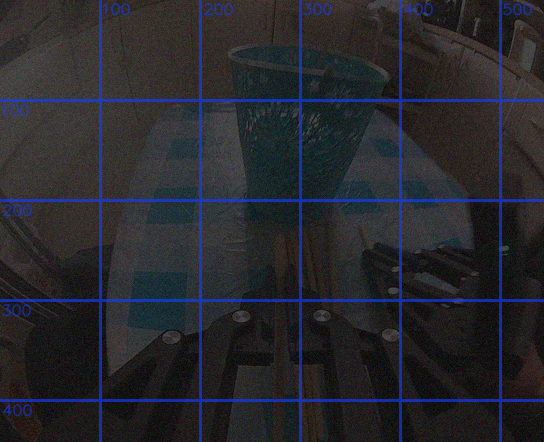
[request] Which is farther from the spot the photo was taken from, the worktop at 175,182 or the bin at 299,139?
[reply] the worktop
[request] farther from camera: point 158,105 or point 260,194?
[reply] point 158,105
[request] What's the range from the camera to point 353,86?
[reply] 11.1 centimetres
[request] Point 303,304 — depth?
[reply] 8.6 centimetres
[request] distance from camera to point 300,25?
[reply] 63.4 centimetres
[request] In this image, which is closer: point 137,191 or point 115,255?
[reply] point 115,255
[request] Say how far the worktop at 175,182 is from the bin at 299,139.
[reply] 18.2 centimetres
